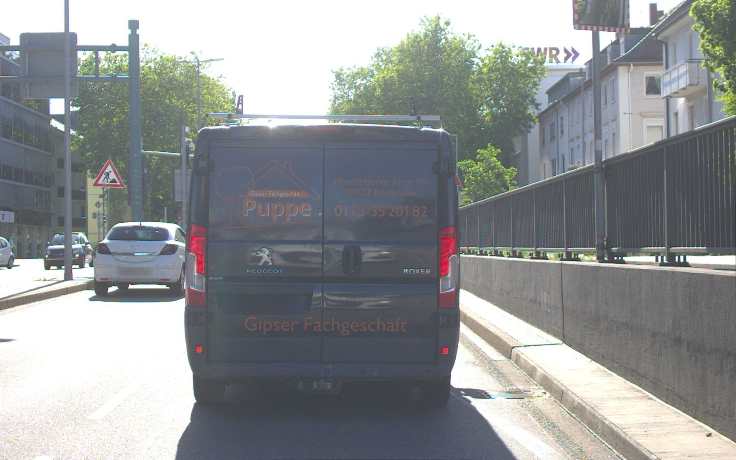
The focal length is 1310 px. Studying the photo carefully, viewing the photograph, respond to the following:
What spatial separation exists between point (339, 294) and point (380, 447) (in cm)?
122

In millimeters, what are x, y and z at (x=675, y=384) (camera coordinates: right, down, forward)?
(2223, 1133, 9429)

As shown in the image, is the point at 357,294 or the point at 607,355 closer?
the point at 357,294

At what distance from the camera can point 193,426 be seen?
951 centimetres

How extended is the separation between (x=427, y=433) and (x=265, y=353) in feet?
4.19

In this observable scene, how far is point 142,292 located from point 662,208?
670 inches

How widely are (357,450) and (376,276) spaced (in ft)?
4.73

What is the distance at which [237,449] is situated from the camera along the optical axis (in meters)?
8.49

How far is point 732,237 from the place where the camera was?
901cm

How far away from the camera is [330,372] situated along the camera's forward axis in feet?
30.6

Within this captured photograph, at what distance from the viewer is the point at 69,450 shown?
8446mm

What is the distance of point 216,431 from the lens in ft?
30.4

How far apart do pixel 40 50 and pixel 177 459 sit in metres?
32.7

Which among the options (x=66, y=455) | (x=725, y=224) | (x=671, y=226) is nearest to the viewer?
(x=66, y=455)

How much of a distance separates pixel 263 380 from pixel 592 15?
16.8 feet

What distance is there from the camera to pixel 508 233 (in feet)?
72.1

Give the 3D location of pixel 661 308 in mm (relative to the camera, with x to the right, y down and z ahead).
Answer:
(2176, 602, 9647)

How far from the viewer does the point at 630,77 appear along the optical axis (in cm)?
7987

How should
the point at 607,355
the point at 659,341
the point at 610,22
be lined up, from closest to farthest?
the point at 659,341 < the point at 607,355 < the point at 610,22

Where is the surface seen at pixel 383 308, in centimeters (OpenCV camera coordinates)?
(13, 59, 933)

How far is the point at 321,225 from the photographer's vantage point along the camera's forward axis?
931cm

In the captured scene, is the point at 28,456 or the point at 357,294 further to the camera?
the point at 357,294

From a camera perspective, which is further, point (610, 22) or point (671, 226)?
point (610, 22)
